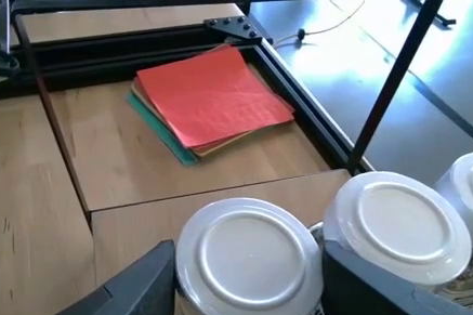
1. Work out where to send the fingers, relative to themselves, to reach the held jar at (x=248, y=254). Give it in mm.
1 millimetre to the left; 4 millimetres up; 5 millimetres back
